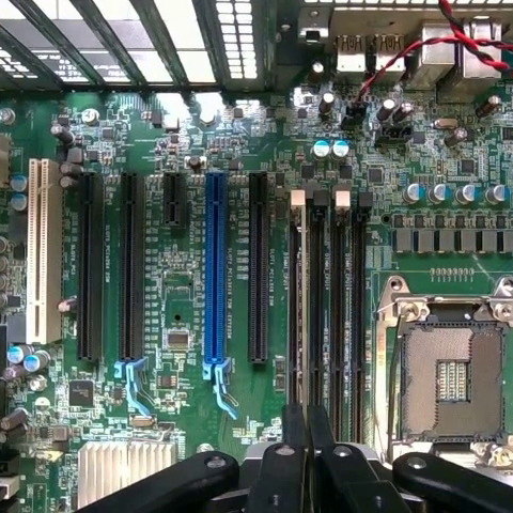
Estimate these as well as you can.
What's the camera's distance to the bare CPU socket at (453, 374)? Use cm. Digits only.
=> 20.5
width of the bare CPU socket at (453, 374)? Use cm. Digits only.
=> 4.9
